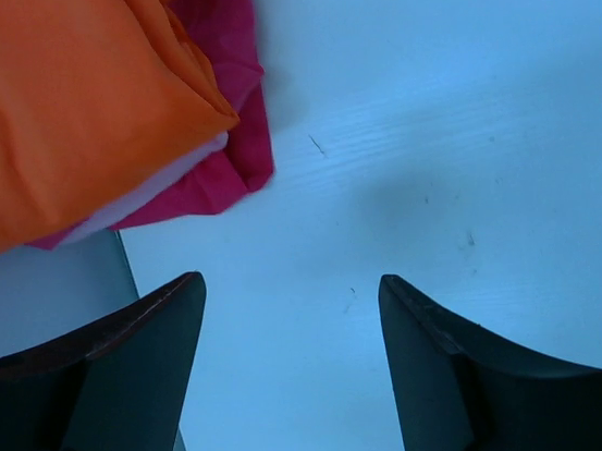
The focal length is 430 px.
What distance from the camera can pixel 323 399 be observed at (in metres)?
0.362

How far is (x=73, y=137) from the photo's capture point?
0.225m

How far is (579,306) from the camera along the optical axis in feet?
0.967

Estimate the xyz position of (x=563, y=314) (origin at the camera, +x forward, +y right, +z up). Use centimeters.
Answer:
(29.9, 18.8, -6.4)

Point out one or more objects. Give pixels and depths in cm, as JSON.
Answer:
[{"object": "orange t-shirt", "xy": [72, 95], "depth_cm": 21.5}, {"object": "white tabletop", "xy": [453, 128], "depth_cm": 29.6}]

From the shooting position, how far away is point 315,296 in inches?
13.66

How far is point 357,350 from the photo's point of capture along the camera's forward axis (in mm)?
346

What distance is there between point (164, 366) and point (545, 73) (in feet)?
0.951

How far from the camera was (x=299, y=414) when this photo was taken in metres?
0.371

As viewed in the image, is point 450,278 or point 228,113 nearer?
point 228,113

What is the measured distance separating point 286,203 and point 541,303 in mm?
202

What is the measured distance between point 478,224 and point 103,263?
329 mm

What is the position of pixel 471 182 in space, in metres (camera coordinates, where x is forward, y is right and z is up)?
(0.299, 0.121, 0.030)

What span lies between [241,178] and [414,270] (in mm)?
149

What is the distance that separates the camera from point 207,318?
1.241ft

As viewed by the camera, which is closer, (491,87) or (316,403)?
(491,87)

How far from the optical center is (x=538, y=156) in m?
0.285

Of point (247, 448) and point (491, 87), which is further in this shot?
point (247, 448)
